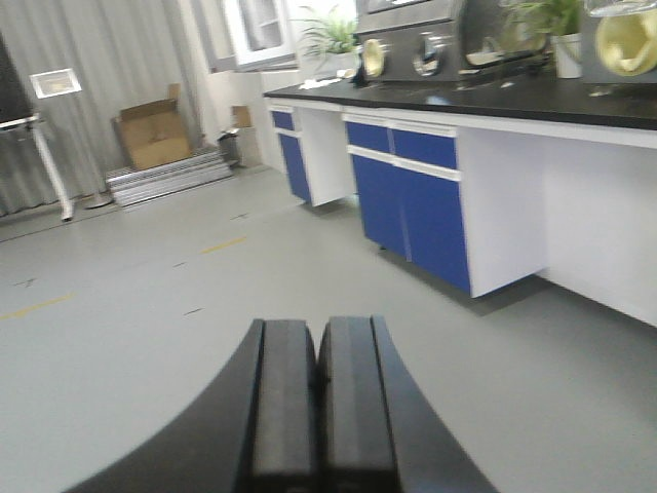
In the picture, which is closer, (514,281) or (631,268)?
(631,268)

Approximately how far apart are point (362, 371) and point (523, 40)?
193.6 cm

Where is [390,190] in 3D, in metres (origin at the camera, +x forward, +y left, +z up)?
(2.081, -0.300, 0.137)

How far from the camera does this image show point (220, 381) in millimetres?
91

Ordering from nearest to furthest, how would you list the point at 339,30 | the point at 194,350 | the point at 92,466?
the point at 92,466 → the point at 194,350 → the point at 339,30

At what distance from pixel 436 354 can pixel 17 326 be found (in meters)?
1.94

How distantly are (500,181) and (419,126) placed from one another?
320 millimetres

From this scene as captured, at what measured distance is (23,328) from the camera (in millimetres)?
2375

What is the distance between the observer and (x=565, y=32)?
141.4 centimetres

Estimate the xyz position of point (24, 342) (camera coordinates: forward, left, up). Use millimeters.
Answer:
(2234, 1283, -519)

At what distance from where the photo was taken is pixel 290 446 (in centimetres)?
7.4

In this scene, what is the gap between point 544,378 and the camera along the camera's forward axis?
1.46 m

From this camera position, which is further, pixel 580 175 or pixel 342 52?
pixel 342 52

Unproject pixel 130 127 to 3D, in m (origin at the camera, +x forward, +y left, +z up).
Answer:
(4.241, 1.553, 0.799)

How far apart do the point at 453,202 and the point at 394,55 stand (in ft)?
2.26

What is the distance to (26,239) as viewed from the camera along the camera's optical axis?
3.77 meters

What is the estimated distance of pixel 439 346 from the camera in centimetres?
167.9

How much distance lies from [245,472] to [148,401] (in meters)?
1.79

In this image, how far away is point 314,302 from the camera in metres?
2.10

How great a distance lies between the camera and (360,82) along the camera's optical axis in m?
2.47

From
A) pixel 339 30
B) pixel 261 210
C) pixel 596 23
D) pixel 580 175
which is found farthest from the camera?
pixel 261 210

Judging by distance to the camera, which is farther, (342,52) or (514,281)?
(342,52)

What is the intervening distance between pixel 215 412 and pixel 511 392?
1.53 m
